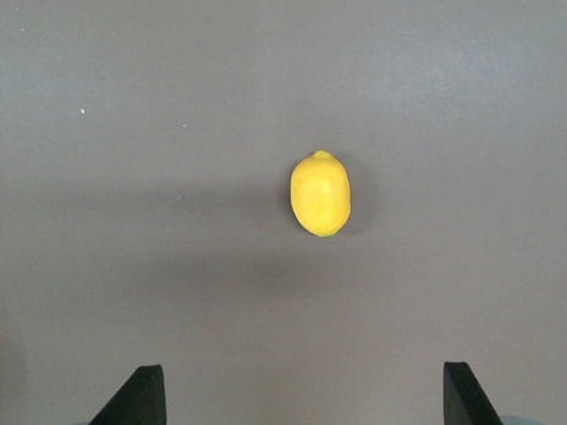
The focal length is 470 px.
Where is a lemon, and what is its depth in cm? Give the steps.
Position in the image: (320, 180)
Endpoints: (320, 150), (320, 236)
Size in pixels = 236 - 150 = 86 px
Actual size ~ 8.9 cm
Depth = focal length * actual size / size in pixels = 470 * 8.9 / 86 = 48.6 cm
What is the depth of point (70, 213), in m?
0.552
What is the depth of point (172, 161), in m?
0.537
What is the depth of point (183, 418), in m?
0.590
